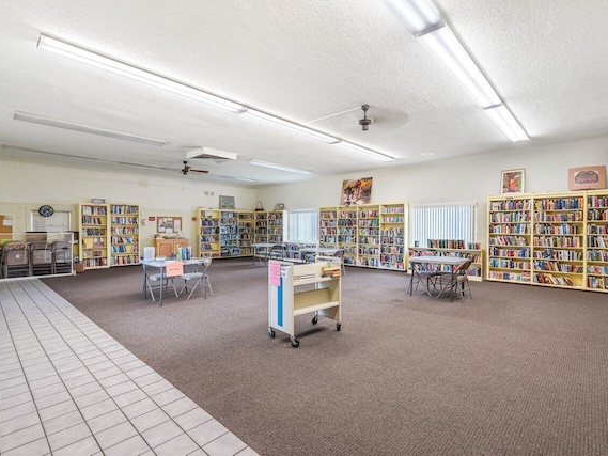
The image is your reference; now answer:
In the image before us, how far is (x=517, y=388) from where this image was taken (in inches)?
102

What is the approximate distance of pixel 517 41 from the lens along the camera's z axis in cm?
306

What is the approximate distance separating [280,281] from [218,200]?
1060cm

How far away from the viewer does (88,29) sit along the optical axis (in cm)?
303

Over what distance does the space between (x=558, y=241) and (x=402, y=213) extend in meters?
3.84

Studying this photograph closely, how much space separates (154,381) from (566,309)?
19.9 ft

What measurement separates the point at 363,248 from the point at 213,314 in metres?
6.51

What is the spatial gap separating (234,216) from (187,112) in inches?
355

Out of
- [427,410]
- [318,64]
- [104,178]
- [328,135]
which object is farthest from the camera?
[104,178]

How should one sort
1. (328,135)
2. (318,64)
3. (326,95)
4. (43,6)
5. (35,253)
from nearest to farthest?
(43,6) → (318,64) → (326,95) → (328,135) → (35,253)

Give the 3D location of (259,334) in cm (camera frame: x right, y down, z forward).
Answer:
(-57, 137, 405)

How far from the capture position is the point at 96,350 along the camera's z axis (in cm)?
362

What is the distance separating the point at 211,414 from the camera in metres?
2.37

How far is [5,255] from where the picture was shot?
8.40 metres

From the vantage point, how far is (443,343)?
363cm

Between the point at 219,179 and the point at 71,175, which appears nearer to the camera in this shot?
the point at 71,175

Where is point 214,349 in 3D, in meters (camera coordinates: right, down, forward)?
(-1.01, 1.38, 3.59)

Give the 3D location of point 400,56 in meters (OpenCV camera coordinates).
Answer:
(1.05, -1.88, 3.37)

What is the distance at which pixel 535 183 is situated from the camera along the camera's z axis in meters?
7.11

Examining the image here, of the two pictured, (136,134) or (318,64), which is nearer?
(318,64)

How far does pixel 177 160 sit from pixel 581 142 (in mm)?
9912

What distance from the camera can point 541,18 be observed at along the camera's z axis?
274cm

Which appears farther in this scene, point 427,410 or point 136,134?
point 136,134
